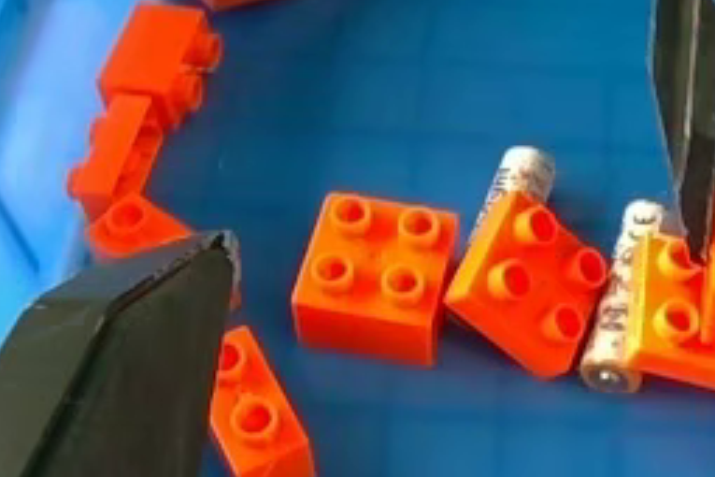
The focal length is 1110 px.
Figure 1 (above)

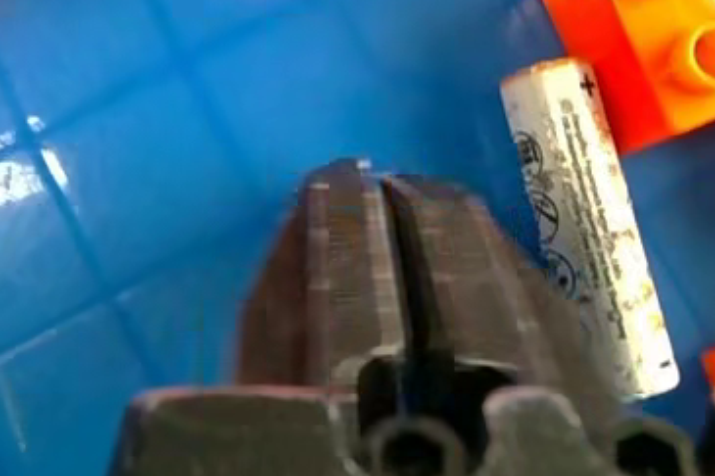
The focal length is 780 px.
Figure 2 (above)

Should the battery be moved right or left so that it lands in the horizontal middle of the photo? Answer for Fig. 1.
left
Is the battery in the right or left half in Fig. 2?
right
